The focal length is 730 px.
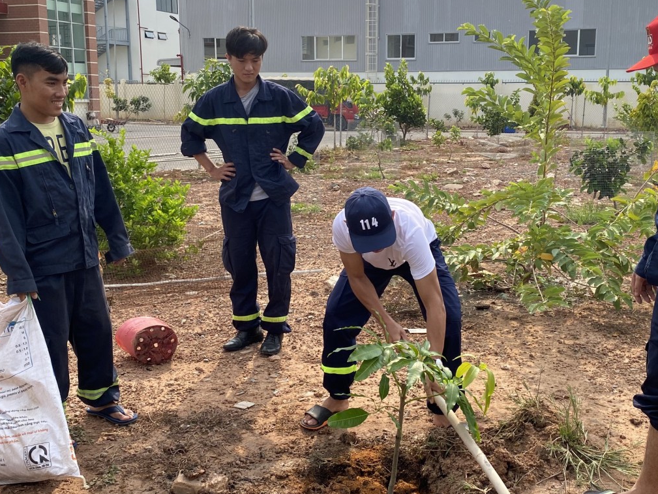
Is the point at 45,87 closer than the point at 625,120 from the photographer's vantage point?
Yes

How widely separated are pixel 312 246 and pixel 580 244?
3.55 meters

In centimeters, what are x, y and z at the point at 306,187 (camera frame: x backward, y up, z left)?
(-1247, 100, 37)

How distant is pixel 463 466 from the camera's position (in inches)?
120

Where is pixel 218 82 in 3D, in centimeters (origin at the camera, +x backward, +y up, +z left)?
(-1450, 319, 214)

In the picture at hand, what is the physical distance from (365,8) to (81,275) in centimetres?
3367

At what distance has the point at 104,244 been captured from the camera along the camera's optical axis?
6.16 m

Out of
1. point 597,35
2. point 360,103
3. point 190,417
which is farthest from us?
point 597,35

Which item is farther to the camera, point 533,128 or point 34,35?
point 34,35

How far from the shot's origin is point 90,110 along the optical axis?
2533 centimetres

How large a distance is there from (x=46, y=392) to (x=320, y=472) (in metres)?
1.16

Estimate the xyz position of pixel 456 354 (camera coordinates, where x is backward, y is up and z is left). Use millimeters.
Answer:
(-3325, -490, -584)

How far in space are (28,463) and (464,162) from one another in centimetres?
1505

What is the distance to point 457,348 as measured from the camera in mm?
3309

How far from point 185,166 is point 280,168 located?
37.8 feet

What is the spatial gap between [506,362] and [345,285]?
1.36 m

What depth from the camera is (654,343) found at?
8.15 feet

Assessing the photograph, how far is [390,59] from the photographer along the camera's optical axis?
35.5 metres

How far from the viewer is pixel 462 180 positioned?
530 inches

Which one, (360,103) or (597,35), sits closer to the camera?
(360,103)

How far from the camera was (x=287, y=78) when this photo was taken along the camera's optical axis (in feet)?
102

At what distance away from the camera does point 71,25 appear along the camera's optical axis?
83.4ft

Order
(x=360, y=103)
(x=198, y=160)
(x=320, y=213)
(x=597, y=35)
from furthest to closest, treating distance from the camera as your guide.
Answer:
(x=597, y=35), (x=360, y=103), (x=320, y=213), (x=198, y=160)
